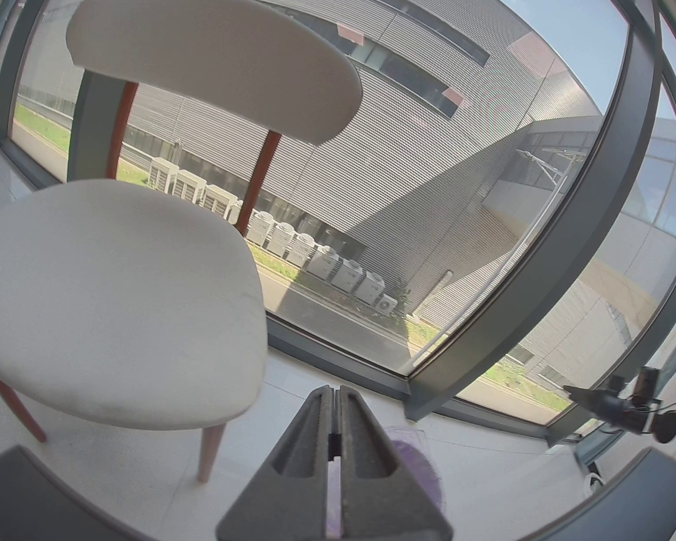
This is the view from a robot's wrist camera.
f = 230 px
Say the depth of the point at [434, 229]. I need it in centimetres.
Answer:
63.3 cm.
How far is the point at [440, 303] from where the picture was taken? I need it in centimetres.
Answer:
73.4 cm.
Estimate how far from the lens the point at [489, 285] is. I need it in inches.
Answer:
27.1 in.
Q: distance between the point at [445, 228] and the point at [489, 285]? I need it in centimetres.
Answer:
26.8 cm.
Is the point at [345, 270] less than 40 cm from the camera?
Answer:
No.
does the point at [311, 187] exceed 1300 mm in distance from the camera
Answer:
No.
